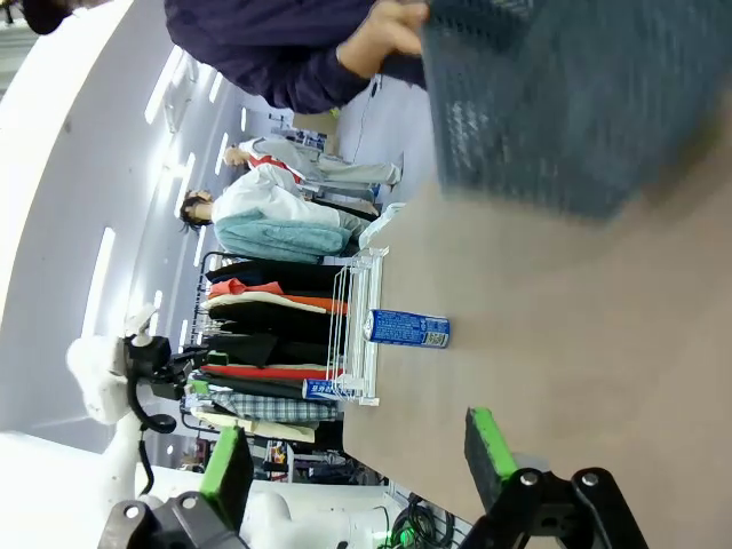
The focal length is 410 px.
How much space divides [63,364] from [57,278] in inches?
28.69

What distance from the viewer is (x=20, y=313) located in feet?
7.198

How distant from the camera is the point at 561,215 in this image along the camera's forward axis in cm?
43.8

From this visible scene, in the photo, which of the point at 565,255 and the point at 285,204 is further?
the point at 285,204

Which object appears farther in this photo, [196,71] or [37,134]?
[196,71]

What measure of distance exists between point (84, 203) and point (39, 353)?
4.253 feet

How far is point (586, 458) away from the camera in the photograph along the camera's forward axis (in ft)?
1.111

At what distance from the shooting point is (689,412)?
0.787ft

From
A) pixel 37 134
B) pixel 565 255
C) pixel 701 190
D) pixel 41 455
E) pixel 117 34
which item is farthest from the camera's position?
pixel 117 34

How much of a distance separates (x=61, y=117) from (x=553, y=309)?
3.232m

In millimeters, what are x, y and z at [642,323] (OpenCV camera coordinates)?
(241, 35, 306)

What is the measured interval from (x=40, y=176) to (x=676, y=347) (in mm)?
3236

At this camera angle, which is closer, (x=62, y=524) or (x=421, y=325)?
(x=421, y=325)

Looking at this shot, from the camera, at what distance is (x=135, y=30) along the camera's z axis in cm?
293.1

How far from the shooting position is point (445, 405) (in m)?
0.641

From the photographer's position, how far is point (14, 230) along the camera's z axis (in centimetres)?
197.2

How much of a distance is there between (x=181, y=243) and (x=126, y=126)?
1886mm

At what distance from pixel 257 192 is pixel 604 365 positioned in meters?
2.082

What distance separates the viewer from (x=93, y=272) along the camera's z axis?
314.9cm

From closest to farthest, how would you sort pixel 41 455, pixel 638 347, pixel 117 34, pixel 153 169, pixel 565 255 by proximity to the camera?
1. pixel 638 347
2. pixel 565 255
3. pixel 41 455
4. pixel 117 34
5. pixel 153 169

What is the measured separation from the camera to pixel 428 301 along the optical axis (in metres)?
0.771

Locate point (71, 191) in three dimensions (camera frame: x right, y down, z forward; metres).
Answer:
(-2.357, -0.727, 2.660)

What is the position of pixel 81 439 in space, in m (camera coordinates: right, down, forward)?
(-2.610, 1.439, 2.963)
